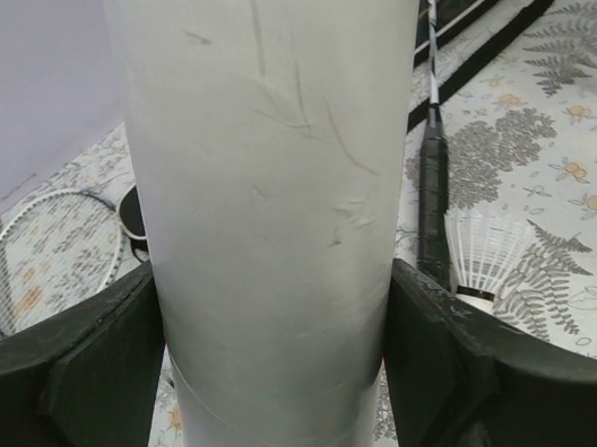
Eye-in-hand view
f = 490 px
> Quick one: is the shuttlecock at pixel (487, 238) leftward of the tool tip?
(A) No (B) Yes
(A) No
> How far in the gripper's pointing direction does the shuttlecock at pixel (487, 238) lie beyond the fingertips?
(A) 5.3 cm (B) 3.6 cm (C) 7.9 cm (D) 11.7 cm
(D) 11.7 cm
